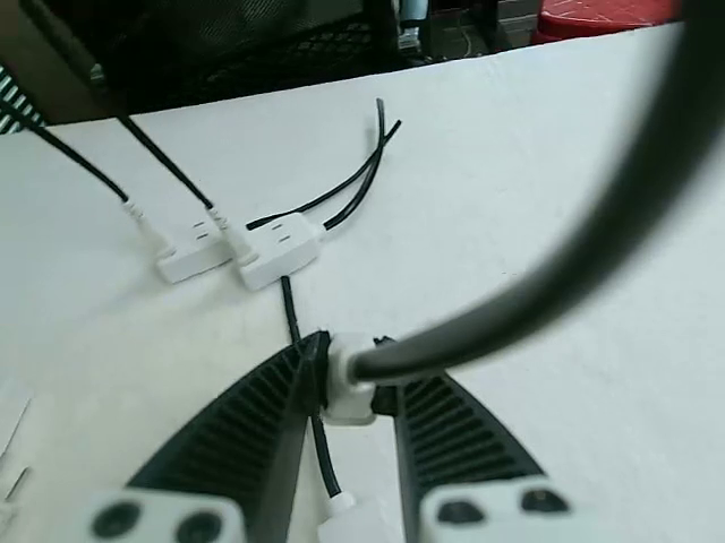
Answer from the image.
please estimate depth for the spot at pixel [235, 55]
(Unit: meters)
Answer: about 0.586 meters
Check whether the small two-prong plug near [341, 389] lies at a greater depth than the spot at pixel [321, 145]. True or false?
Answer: false
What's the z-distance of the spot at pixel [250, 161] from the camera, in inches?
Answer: about 14.4 inches
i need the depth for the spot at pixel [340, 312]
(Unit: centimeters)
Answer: about 27.1 centimeters
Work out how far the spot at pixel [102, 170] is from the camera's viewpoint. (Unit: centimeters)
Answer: about 39.8 centimeters
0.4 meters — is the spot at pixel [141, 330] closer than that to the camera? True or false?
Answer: true
